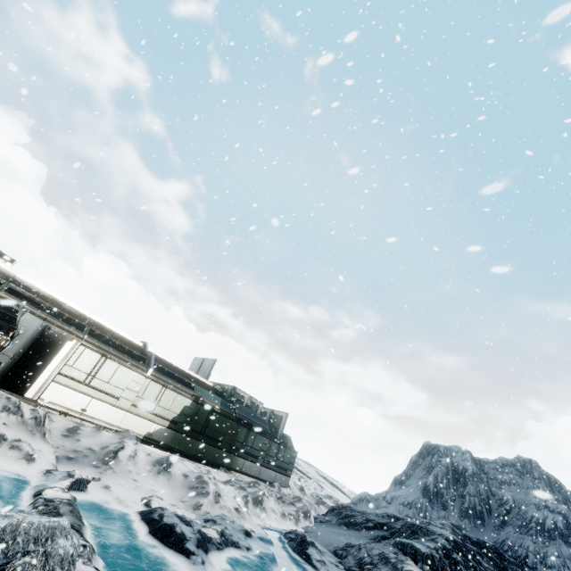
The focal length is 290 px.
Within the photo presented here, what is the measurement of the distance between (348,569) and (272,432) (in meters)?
12.5

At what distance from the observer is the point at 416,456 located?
36.1 meters

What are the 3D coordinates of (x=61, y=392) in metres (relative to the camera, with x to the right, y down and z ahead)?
(-9.71, 4.62, 12.36)

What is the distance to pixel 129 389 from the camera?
1439cm

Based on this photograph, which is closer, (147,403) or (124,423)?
(124,423)

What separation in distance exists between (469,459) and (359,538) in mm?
23089

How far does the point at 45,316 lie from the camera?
12719 mm

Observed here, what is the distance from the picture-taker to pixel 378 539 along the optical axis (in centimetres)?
1493

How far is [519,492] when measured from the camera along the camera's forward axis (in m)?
28.2

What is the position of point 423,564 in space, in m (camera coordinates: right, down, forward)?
(5.40, 10.93, 11.19)

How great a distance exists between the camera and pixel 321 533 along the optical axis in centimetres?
1520

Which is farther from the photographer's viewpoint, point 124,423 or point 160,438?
point 160,438

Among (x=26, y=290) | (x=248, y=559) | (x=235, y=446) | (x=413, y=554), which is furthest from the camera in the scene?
(x=235, y=446)

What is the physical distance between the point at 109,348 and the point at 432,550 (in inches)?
675

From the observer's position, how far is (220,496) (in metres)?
11.5

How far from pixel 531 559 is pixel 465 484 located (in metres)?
7.80

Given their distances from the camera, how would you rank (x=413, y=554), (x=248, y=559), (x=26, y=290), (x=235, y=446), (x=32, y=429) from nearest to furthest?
(x=248, y=559) < (x=32, y=429) < (x=413, y=554) < (x=26, y=290) < (x=235, y=446)

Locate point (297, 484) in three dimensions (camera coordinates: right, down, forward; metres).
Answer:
(1.24, 20.50, 29.48)

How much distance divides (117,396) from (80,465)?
5.20 metres

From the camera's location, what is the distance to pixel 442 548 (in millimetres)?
12102

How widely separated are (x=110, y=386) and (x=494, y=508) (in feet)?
115

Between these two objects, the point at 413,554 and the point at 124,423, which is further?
the point at 124,423

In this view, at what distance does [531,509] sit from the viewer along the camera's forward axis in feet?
78.8
